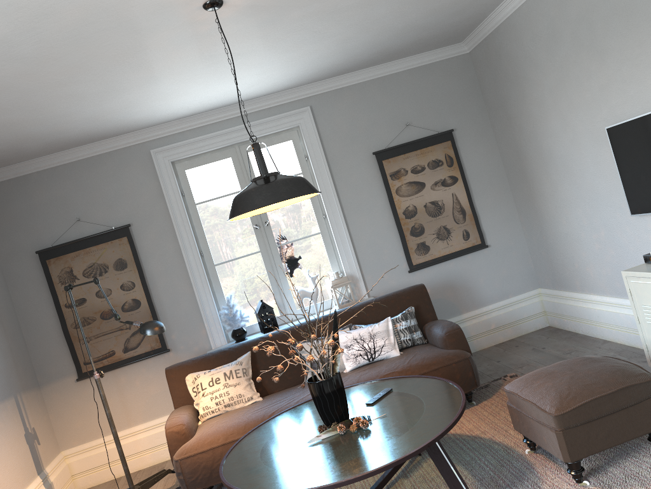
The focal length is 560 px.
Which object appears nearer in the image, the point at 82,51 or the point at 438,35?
the point at 82,51

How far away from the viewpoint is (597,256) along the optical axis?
4.26 meters

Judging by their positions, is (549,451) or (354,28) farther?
(354,28)

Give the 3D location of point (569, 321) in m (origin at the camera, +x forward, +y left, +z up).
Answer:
(4.87, -2.11, -0.69)

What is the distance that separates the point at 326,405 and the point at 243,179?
2653mm

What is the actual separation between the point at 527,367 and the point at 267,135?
291cm

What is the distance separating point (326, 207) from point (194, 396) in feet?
6.40

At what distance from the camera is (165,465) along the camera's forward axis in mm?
4661

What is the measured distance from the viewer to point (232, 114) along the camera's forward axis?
16.2 ft

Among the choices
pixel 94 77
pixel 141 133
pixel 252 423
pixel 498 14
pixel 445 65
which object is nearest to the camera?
pixel 94 77

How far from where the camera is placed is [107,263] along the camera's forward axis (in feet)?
15.6

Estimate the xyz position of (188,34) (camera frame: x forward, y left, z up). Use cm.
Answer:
(314, 76, 115)

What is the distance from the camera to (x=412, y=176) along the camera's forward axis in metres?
5.11

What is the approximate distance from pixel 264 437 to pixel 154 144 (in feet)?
9.31

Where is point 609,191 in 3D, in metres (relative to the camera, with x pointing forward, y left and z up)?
(3.90, -1.97, 0.34)

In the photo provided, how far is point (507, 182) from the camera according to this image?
527 cm

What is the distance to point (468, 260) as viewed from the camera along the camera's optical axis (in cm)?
521

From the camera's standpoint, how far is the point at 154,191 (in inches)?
191

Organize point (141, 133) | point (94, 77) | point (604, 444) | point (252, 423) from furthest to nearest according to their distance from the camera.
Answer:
1. point (141, 133)
2. point (252, 423)
3. point (94, 77)
4. point (604, 444)

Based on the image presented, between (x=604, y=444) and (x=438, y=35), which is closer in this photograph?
(x=604, y=444)

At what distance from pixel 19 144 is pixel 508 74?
3.89 m

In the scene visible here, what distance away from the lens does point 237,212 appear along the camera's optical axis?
2.73 m

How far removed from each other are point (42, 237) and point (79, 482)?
2.06 m
